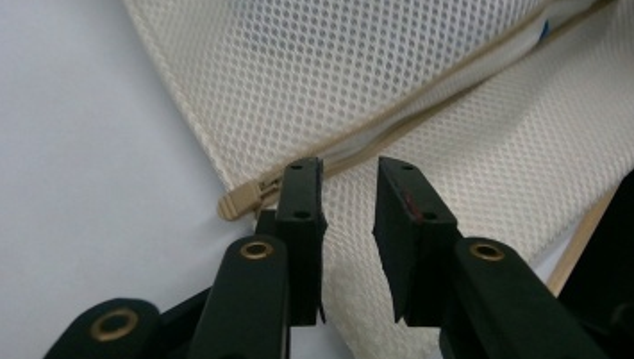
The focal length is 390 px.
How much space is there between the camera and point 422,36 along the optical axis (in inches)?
6.50

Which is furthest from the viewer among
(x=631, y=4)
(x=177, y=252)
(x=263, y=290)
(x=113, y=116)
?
(x=631, y=4)

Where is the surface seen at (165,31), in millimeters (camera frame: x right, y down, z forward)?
(-72, -70, 180)

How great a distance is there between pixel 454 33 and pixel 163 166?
0.139m

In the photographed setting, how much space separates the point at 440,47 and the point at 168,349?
15.5 cm

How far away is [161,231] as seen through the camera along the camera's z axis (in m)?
0.152

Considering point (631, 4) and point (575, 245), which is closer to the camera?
point (575, 245)

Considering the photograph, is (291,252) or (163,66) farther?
(163,66)

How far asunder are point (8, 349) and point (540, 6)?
25.6 centimetres

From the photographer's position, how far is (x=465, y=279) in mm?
66

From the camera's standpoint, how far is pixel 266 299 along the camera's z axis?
0.058 meters

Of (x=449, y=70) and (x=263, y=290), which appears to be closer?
(x=263, y=290)

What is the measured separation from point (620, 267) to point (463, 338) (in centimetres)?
14.3

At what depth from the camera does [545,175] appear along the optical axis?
0.565 feet

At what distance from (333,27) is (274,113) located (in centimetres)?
4.5

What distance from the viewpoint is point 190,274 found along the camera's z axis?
14.4 cm

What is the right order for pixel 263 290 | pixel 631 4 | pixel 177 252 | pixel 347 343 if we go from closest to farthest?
pixel 263 290, pixel 347 343, pixel 177 252, pixel 631 4

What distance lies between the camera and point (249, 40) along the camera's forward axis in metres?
0.167

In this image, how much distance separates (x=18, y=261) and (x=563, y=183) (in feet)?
0.731

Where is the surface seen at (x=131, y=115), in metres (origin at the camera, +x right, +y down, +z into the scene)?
(-0.088, -0.030, 0.181)

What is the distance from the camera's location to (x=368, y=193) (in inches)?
6.42

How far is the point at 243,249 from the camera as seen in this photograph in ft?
0.233

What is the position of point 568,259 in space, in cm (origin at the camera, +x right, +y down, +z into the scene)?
(10.5, 3.3, 16.3)
